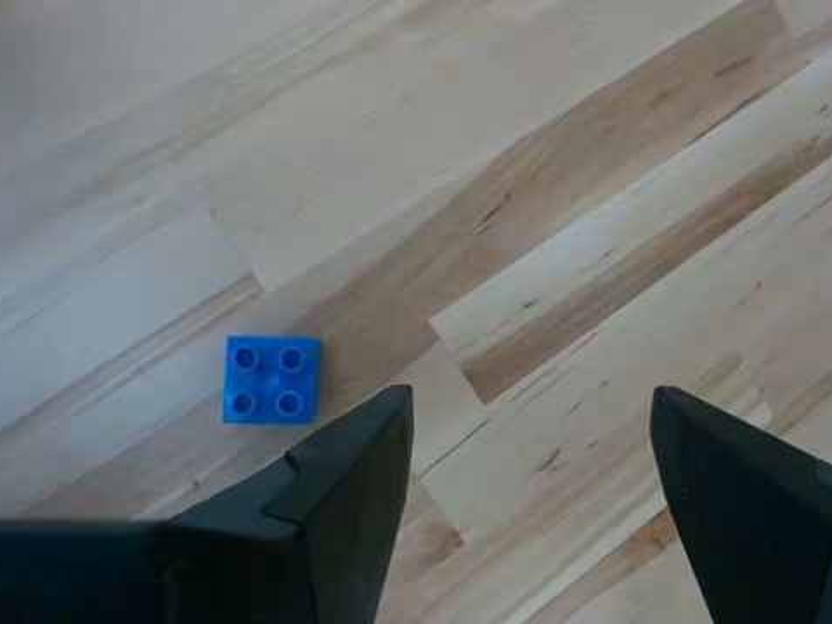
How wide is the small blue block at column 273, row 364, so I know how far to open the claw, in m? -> 0.032 meters
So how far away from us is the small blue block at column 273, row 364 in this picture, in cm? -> 20.2 centimeters
